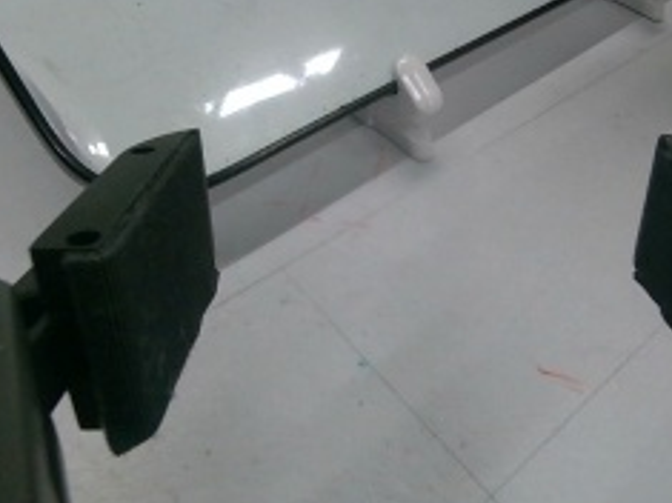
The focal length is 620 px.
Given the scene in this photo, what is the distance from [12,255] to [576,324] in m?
0.180

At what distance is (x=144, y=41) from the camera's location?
7.13 inches

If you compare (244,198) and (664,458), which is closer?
(664,458)

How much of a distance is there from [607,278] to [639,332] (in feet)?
0.071

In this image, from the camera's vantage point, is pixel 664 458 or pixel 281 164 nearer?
pixel 664 458

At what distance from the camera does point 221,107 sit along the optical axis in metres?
0.189

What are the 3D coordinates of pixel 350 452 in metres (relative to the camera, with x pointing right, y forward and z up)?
(0.004, 0.165, -0.053)

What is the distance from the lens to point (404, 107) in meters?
0.219

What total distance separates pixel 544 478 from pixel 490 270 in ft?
0.225

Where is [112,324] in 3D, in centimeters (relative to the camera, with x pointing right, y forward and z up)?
(-2.7, 8.0, -0.9)

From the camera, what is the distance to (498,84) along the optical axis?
0.267 m

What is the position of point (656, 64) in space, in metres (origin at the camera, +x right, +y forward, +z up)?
(0.152, 0.279, 0.089)

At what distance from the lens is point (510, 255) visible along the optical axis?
0.207 metres

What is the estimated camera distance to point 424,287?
7.81 inches

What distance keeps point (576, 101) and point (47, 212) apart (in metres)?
0.213

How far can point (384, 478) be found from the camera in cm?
16.1

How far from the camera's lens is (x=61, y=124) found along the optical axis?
0.170 metres

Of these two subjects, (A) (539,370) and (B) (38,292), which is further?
(A) (539,370)

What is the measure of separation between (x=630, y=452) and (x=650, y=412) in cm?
1.5

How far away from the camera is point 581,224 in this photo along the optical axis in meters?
0.216

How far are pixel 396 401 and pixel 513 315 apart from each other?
1.88 inches

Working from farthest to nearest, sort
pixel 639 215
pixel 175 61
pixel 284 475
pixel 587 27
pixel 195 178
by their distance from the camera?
pixel 587 27
pixel 639 215
pixel 175 61
pixel 284 475
pixel 195 178

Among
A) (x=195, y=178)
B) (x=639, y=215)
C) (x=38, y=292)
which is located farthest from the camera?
(x=639, y=215)
